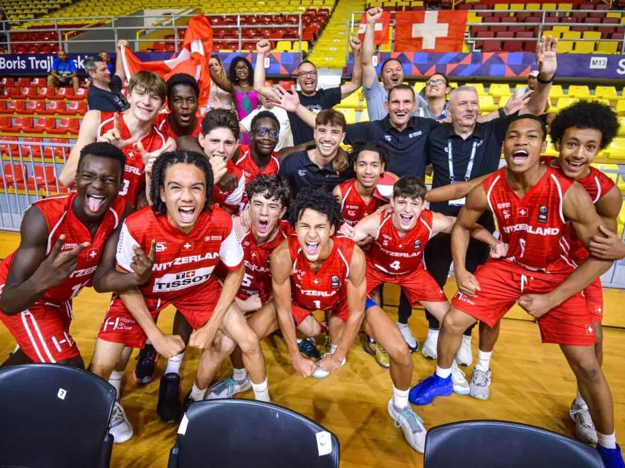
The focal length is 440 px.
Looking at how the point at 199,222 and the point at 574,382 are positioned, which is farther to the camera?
the point at 574,382

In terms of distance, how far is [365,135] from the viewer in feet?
13.3

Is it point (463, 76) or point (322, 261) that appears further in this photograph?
point (463, 76)

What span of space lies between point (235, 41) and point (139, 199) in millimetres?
10700

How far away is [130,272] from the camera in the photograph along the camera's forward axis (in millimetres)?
2607

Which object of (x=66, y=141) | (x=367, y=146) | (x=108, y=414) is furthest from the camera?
(x=66, y=141)

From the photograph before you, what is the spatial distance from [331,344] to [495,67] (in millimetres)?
8700

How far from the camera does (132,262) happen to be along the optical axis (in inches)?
97.9

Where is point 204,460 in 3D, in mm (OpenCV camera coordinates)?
(-431, 907, 1768)

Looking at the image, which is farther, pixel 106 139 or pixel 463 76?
pixel 463 76

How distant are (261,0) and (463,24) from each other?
30.9 feet

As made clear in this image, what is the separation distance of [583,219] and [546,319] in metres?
0.69

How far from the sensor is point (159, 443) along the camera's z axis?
2879 mm

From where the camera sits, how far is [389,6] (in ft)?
42.0

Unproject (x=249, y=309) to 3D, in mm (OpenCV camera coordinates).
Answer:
(-493, 594, 3470)

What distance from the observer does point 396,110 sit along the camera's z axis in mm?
3728

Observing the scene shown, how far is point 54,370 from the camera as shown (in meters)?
1.93

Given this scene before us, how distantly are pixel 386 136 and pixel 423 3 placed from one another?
11105 mm

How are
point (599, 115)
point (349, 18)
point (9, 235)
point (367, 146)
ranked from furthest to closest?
point (349, 18)
point (9, 235)
point (367, 146)
point (599, 115)

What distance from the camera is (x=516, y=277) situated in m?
2.96

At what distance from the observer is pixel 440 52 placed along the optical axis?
992 cm

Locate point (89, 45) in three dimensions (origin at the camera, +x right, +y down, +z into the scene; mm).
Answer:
(-7124, -6049, 14212)

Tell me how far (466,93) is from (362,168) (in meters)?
1.03
